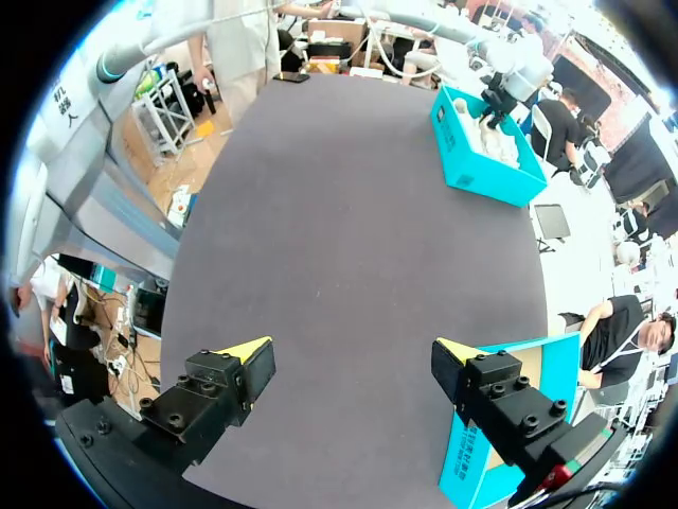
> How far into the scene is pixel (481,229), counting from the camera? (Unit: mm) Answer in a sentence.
From the lens, pixel (481,229) is about 506 mm away.
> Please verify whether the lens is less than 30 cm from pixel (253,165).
no
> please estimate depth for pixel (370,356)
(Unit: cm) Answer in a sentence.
In camera coordinates, pixel (370,356) has a depth of 38.4 cm.
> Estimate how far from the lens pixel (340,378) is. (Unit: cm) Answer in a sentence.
Relative to the camera, pixel (340,378) sits at a depth of 36.6 cm.
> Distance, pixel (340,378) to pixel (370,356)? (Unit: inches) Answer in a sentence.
A string stretched from pixel (340,378) to pixel (370,356) would measure 2.7 in.
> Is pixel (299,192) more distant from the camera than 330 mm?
yes
